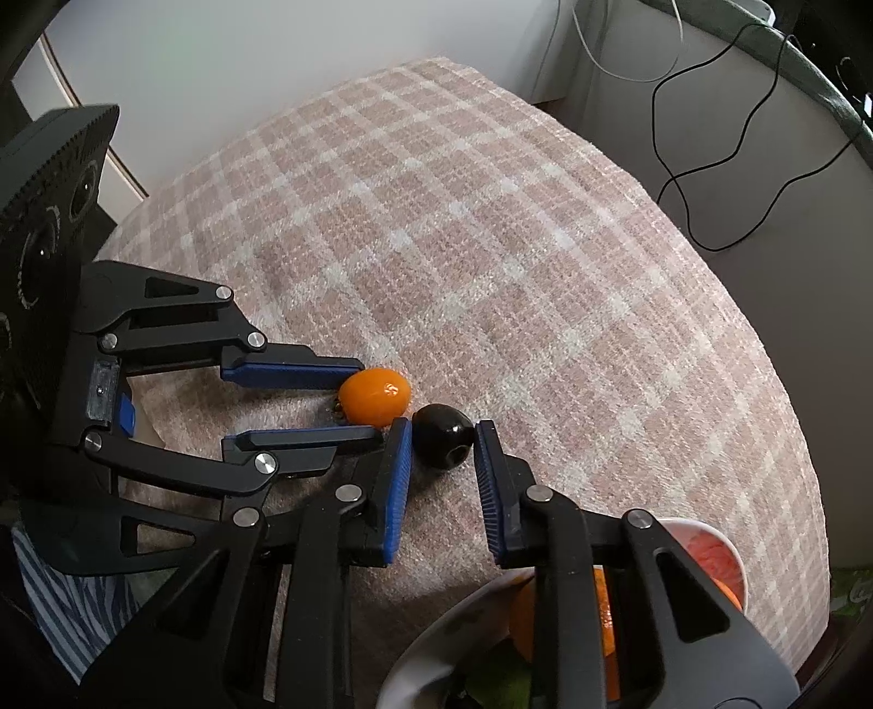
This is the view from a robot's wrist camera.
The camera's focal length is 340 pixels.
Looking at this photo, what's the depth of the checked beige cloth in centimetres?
17.7 centimetres

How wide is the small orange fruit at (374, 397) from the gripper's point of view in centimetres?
2.8 centimetres

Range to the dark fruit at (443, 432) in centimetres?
11.8 centimetres

